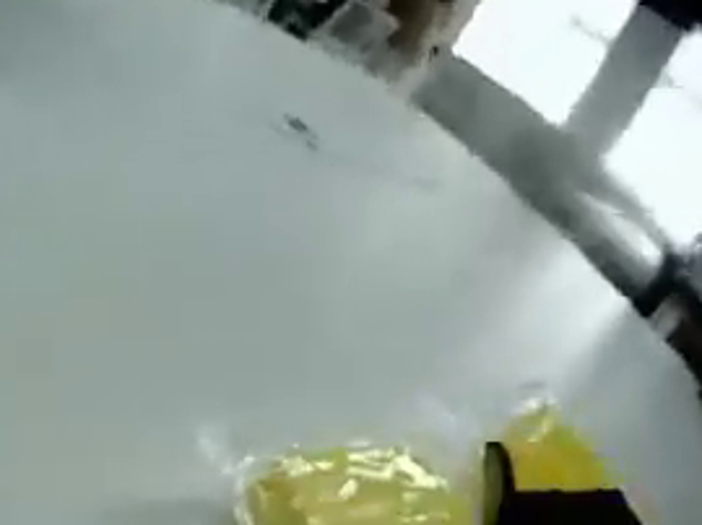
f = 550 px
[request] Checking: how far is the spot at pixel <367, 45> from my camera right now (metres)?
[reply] roughly 3.213 metres
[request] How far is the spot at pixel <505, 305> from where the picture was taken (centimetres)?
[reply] roughly 51.9 centimetres
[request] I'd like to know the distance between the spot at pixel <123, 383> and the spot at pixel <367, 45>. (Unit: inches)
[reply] roughly 130.7 inches
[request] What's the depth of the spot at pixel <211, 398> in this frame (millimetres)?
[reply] roughly 216 millimetres
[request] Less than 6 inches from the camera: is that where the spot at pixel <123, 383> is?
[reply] no
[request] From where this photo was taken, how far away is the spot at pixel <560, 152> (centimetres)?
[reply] roughly 131.3 centimetres
